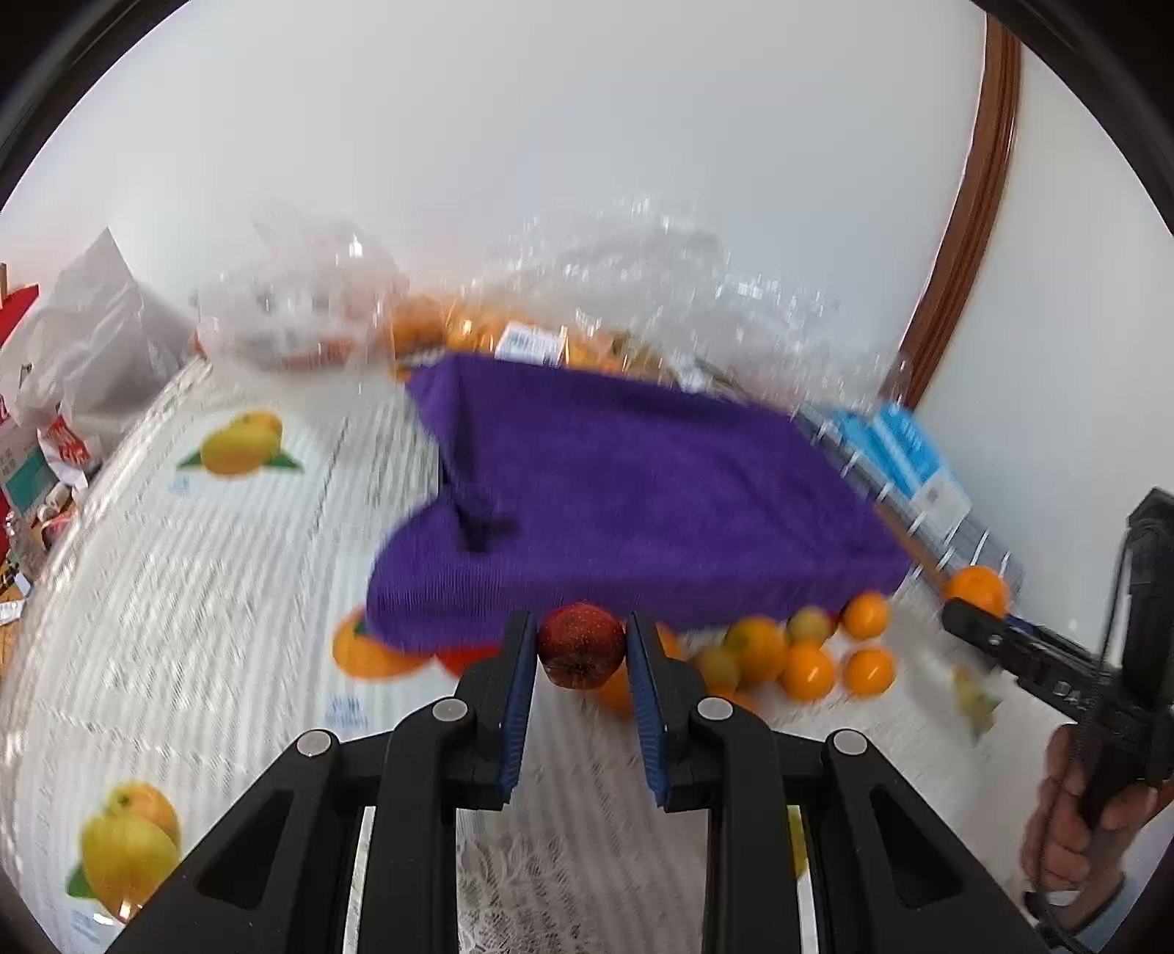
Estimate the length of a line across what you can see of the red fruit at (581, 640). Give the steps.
True span ~ 2.4 cm
Endpoints: (581, 602), (581, 689)
Span in the image = 689 - 602 = 87 px
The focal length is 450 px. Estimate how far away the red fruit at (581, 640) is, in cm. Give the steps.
Distance from the camera = focal length * true span / span in the image = 450 * 2.4 / 87 = 12.4 cm
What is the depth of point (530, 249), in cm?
40.4
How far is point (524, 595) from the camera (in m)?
0.18
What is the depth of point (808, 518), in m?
0.33
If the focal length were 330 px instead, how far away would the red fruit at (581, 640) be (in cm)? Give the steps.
Distance from the camera = focal length * true span / span in the image = 330 * 2.4 / 87 = 9.1 cm
